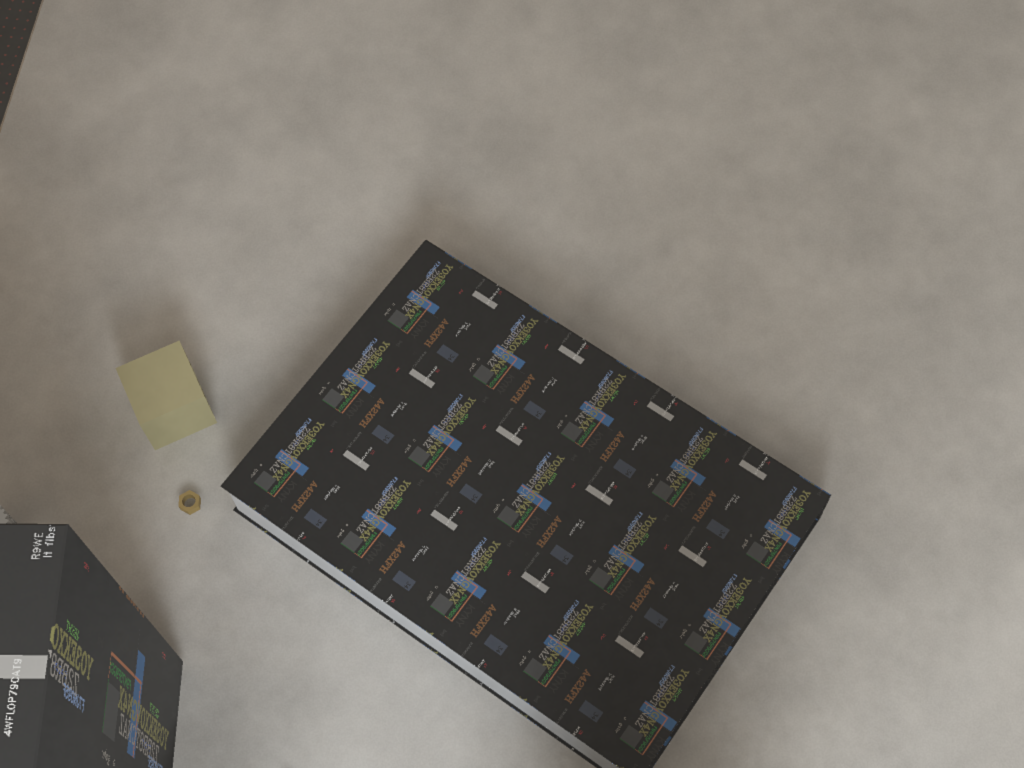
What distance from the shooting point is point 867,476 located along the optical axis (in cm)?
77.2

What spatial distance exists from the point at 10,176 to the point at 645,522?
388 mm

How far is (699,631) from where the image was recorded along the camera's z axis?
0.71 meters

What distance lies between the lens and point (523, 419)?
75.1 cm

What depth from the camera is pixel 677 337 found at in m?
0.80

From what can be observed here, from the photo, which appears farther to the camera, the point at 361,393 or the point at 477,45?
the point at 477,45

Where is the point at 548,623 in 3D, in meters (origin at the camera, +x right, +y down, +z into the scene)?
(0.016, 0.106, 0.711)

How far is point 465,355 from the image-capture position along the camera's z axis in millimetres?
765

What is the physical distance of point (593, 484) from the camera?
2.418ft

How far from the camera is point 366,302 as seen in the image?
815 millimetres

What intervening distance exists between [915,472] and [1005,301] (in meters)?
0.11

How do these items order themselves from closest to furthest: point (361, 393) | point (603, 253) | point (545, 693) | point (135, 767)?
point (135, 767) → point (545, 693) → point (361, 393) → point (603, 253)

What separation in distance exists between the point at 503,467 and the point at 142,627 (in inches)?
7.03

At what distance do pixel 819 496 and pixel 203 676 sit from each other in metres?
0.29

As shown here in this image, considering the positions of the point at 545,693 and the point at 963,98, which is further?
the point at 963,98

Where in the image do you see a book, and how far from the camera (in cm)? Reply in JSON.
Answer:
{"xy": [528, 508], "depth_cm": 73.3}

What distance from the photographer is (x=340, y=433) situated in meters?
0.75

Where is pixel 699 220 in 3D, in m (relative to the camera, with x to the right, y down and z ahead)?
(0.097, -0.085, 0.831)
